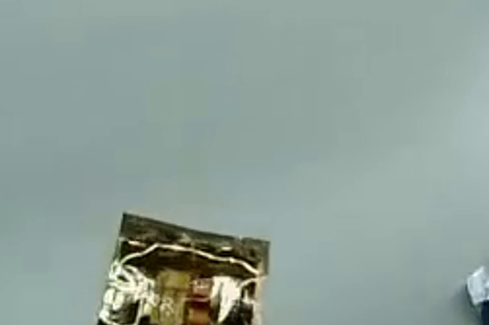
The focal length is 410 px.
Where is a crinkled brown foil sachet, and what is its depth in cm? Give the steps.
Location: (180, 306)
Edges: (105, 289), (260, 320)
Apparent size = √((260 − 105)² + (320 − 289)²) = 158 px
True size ≈ 6.4 cm
Distance from the camera = focal length × true size ÷ apparent size = 410 × 6.4 ÷ 158 = 16.6 cm
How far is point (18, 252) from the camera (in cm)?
16.5
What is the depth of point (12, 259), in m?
0.162
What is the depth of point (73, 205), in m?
0.179
